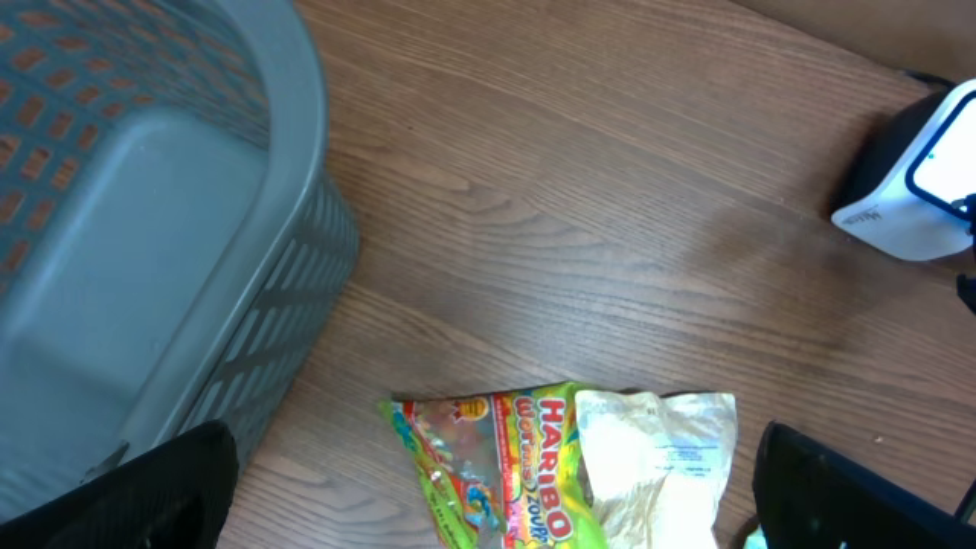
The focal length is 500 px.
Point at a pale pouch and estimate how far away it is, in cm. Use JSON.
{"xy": [656, 441], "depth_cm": 38.2}
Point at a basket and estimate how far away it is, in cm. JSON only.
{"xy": [180, 238], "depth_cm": 42.6}
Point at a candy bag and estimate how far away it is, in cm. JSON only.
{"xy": [493, 443], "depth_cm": 39.1}
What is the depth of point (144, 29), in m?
0.29
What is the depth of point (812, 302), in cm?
44.0
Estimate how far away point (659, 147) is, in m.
0.45
